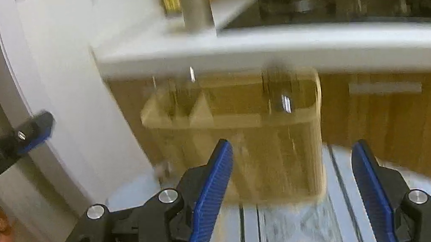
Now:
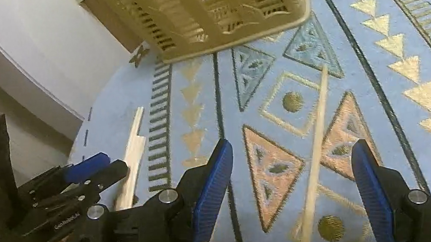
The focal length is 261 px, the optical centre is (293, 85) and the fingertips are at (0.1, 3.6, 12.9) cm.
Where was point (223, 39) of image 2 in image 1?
[250, 196]
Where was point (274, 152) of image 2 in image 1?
out of view
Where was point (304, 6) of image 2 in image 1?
[322, 185]
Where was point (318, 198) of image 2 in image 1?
out of view
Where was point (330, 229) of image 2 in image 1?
out of view
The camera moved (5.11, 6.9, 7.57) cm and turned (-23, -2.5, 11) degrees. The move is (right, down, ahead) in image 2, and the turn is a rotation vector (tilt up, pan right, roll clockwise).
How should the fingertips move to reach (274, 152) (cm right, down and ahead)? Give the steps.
In image 1: out of view, so can't triangulate
Estimated depth: about 19.3 cm
Right of the camera: about -1.5 cm
Down from the camera: about 5.1 cm
Offset = (right, down, depth) - fingertips = (-1.5, 5.1, 19.3) - (0.1, 3.6, 12.9) = (-1.6, 1.5, 6.4) cm
Between the fingers? no
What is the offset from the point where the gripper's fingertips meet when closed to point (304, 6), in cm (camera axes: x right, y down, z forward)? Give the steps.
In image 1: (322, 185)
Lens distortion: too large to triangulate
Estimated depth: about 25.8 cm
Right of the camera: about 1.1 cm
Down from the camera: about -8.1 cm
Offset = (right, down, depth) - fingertips = (1.1, -8.1, 25.8) - (0.1, 3.6, 12.9) = (1.0, -11.7, 12.9) cm
Between the fingers? no
